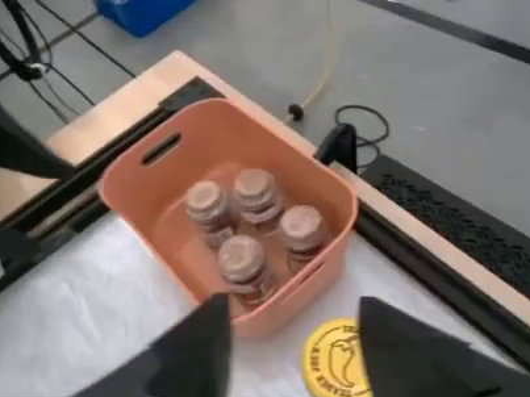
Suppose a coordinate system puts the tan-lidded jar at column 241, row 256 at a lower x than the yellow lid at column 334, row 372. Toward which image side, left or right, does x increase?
right

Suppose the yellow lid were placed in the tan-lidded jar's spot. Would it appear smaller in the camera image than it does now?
yes

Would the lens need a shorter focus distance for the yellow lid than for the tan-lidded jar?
yes

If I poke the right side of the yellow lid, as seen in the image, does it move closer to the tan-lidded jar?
yes

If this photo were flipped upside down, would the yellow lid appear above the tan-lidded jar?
yes

